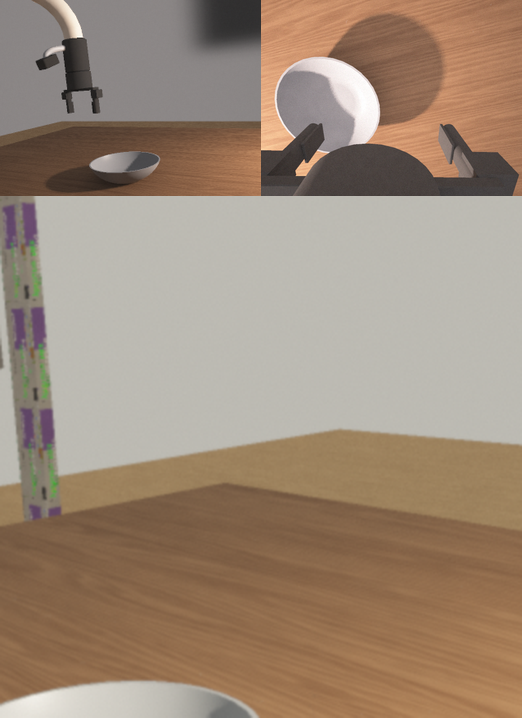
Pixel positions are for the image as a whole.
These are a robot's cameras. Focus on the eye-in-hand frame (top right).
Taking depth into account, the bowl at (328, 102) and point (440, 21) are 231 mm apart.
Measured point to point, point (273, 62) and point (482, 1) are 345 mm apart.
The scene depth at point (440, 21) is 246 mm.
In this image, the depth of the bowl at (328, 102) is roughly 293 mm.
From point (458, 83) to point (348, 8) it is 215 mm.
The straight-line distance between point (286, 0) and point (465, 22) is 273 mm.
The camera's distance to point (458, 83) comes out to 279 mm.
From the lens, point (482, 1) is about 236 mm away.
